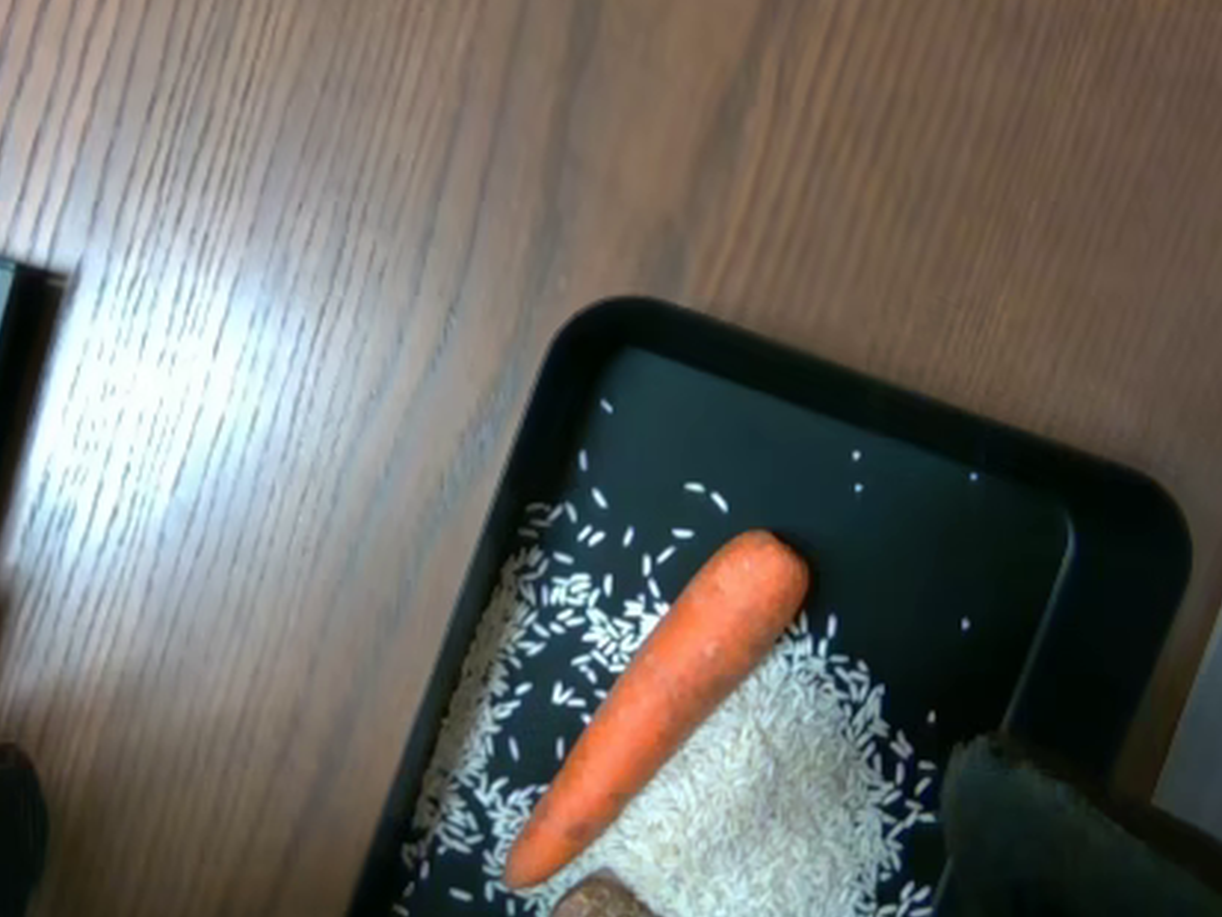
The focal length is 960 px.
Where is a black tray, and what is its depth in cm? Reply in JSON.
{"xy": [957, 522], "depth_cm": 29.8}
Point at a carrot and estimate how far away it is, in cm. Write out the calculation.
Position in the image: (735, 610)
Edge pixels: (514, 885), (786, 546)
Span in the image = sqrt((786 - 514)^2 + (885 - 546)^2) = 435 px
Physical span: about 13.6 cm
Distance from the camera = focal length * physical span / span in the image = 960 * 13.6 / 435 = 30.0 cm
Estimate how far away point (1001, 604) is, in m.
0.299
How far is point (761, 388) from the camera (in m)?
0.297
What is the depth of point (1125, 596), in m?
0.275
